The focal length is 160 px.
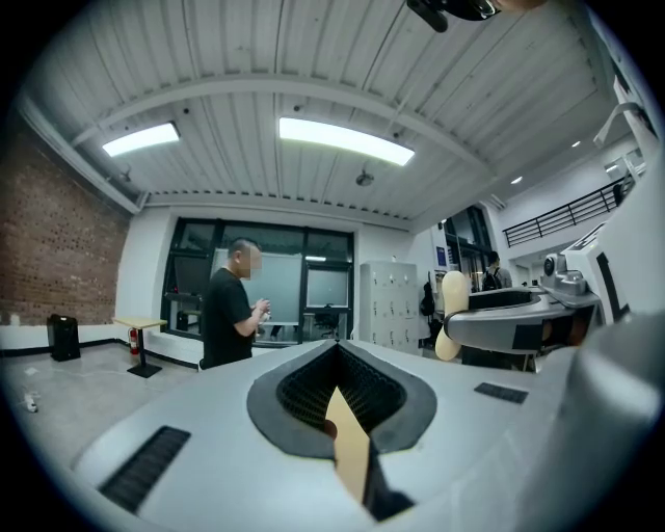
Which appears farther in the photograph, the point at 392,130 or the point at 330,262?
the point at 330,262

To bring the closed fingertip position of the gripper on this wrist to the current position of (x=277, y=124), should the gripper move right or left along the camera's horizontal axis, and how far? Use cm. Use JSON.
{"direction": "left", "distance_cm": 55.2}

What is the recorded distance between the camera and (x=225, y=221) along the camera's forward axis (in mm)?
2561

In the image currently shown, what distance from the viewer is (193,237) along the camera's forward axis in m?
2.323

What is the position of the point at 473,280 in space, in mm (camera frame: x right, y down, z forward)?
(4246, 500, 3843)

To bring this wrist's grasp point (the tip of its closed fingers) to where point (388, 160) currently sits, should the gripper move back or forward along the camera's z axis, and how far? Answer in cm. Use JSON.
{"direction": "forward", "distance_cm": 113.9}

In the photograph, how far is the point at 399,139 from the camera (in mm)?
1321

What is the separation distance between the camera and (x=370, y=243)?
2.798 meters

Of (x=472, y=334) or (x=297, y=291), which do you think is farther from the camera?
(x=297, y=291)

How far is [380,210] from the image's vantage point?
2.759m

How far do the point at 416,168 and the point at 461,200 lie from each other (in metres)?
0.904

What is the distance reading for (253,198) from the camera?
2302 millimetres

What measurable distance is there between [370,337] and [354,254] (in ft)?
4.860

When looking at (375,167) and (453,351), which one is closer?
(453,351)

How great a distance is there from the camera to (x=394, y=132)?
1246 millimetres

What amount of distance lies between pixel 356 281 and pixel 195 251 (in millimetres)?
2929

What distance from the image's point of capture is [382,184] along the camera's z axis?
208.1 cm

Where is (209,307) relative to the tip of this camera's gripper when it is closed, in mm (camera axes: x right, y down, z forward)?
(-657, 174, 571)

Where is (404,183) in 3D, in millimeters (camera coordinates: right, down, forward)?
(1020, -1155, 2002)

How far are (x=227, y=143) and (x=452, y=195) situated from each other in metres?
3.154

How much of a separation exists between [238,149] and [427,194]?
2714mm

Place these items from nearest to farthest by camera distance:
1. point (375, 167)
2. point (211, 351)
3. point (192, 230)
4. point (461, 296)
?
1. point (461, 296)
2. point (211, 351)
3. point (375, 167)
4. point (192, 230)

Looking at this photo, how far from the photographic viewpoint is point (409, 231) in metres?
3.007

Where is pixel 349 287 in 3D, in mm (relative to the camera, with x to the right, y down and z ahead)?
(293, 434, 2843)

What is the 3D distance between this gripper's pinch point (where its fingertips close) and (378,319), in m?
2.180

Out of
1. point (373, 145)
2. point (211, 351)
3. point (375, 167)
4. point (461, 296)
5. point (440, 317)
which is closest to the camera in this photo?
point (461, 296)

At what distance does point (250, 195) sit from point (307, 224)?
1097 mm
